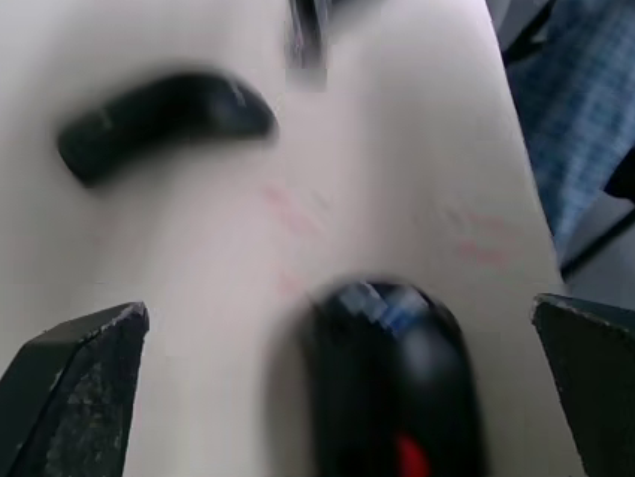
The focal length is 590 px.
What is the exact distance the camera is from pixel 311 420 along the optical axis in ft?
0.69

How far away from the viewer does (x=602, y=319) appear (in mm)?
84

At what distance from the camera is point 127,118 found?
0.28 metres

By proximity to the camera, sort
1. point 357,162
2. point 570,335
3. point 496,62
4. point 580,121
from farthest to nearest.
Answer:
point 580,121
point 496,62
point 357,162
point 570,335

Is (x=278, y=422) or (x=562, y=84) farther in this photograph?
(x=562, y=84)

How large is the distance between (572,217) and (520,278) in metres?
0.60

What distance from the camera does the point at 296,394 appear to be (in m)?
0.22

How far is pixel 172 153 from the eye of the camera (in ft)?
0.97

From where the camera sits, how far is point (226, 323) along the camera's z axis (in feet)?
0.77

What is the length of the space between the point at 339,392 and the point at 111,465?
0.12m

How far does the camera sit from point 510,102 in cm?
35.8

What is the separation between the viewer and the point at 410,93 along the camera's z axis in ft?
1.16

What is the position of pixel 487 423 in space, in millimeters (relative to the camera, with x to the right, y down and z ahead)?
(64, 70, 222)

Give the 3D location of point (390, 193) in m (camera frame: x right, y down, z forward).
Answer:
(0.036, -0.022, 0.294)

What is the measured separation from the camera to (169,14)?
15.15 inches

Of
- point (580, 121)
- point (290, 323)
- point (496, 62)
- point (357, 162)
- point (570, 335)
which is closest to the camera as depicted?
point (570, 335)

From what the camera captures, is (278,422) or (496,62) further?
(496,62)

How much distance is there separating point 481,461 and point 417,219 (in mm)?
124

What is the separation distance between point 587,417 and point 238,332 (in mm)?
161

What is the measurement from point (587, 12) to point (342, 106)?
61.0 centimetres

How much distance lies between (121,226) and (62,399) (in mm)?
206

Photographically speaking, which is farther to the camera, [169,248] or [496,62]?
[496,62]

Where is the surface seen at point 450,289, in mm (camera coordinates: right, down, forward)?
(58, 22, 259)
